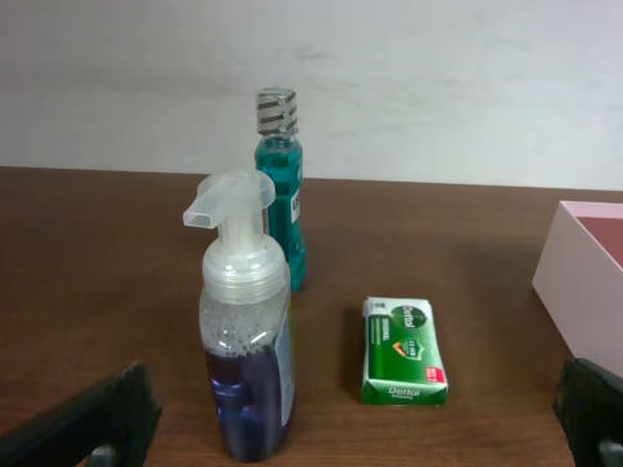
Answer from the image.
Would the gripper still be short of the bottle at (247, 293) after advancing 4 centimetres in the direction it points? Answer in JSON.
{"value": true}
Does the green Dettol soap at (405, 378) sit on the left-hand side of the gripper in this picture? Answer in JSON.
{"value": false}
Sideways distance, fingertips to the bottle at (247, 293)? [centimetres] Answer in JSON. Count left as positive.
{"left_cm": 5.3}
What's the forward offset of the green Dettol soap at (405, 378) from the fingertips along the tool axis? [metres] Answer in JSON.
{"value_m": 0.138}
